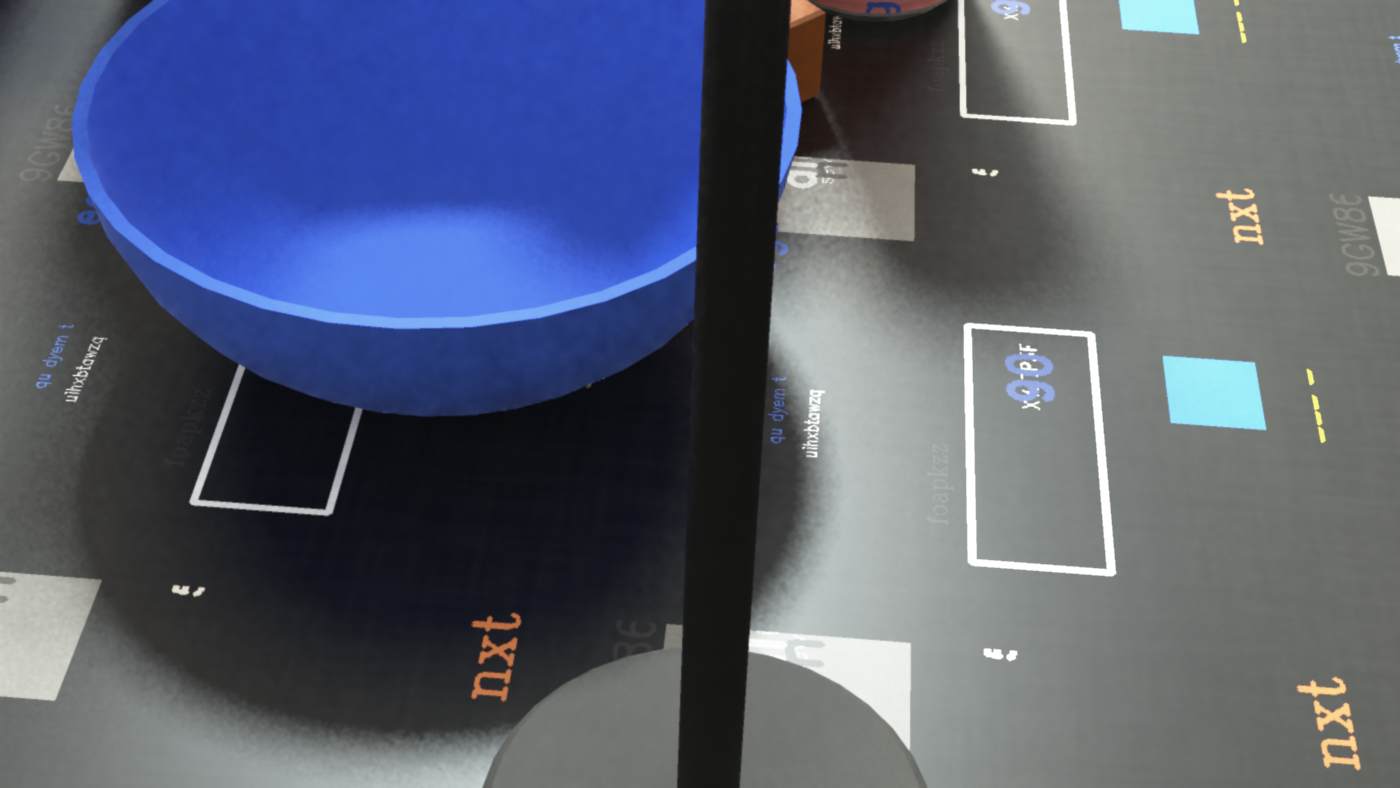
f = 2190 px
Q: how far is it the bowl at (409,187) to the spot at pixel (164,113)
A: Measured point to point, the bowl at (409,187) and the spot at pixel (164,113) are 6.0 centimeters apart.
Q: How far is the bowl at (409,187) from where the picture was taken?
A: From the viewpoint of this photo, the bowl at (409,187) is 51.4 centimeters away.
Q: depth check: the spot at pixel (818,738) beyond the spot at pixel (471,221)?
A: no
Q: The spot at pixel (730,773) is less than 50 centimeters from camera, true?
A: yes
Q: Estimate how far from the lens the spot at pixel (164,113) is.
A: The image puts the spot at pixel (164,113) at a depth of 48.3 centimeters.
